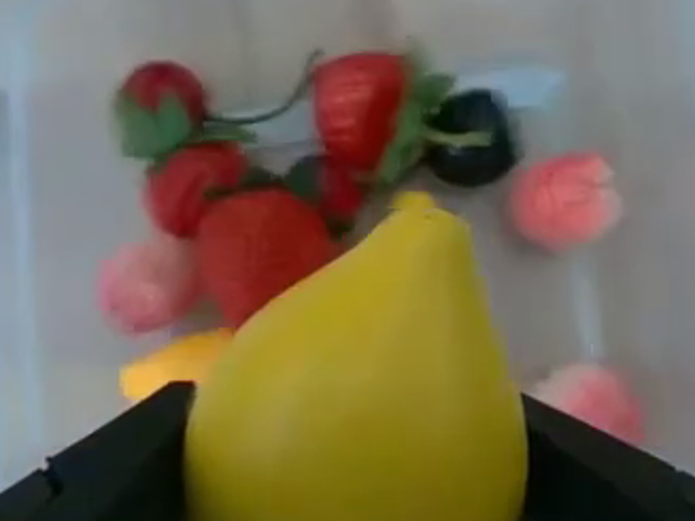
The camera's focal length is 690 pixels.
In this image, the depth of the spot at pixel (651, 441) is roughly 17.8 cm.
Along the camera's viewing axis, the spot at pixel (666, 222) is 18.5 cm out.
Of the spot at pixel (428, 260) and the spot at pixel (640, 171), the lower depth value goes to the spot at pixel (428, 260).
In this image, the depth of the spot at pixel (621, 417) is roughly 16.7 cm.
The segment joining the spot at pixel (334, 52) and the spot at pixel (651, 441) has a length of 13.1 cm.
From the lens, the spot at pixel (334, 52) is about 19.3 cm away.
